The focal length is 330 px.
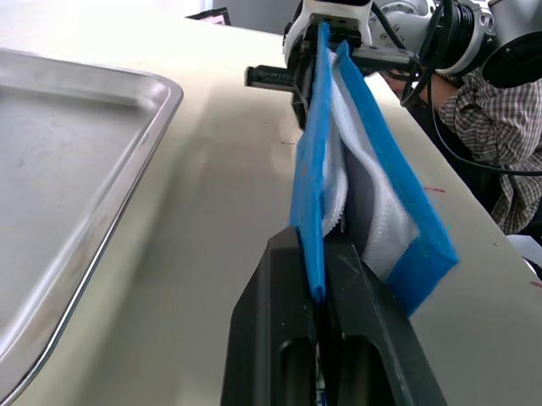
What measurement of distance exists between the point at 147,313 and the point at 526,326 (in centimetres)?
20.2

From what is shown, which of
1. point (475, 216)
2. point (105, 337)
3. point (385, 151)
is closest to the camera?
point (385, 151)

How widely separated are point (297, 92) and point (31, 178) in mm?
189

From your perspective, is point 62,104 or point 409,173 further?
point 62,104

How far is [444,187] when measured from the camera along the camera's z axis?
0.952ft

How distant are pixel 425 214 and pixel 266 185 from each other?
0.563ft

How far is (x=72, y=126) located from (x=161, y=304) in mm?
190

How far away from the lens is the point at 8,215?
183mm

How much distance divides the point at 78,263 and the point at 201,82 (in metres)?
0.284

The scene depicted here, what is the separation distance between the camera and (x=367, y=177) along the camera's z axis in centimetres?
8.6

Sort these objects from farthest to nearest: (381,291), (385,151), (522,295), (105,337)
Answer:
(522,295) > (105,337) > (385,151) > (381,291)

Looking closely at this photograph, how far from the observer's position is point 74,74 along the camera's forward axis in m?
0.303

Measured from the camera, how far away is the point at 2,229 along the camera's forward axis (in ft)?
0.572

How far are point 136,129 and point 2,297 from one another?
16.3cm

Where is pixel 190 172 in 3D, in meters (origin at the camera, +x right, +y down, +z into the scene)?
(-0.058, -0.022, 0.238)

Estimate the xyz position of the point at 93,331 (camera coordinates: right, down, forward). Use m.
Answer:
(-0.075, 0.053, 0.137)

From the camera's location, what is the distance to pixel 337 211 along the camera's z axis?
0.083 metres

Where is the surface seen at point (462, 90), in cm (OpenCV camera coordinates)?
(47.7, -28.3, 81.9)

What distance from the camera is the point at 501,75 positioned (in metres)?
0.316

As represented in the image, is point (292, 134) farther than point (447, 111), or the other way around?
point (447, 111)

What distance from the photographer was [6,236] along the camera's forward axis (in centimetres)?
17.1

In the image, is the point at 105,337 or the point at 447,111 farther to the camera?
the point at 447,111

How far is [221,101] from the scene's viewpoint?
1.133 ft
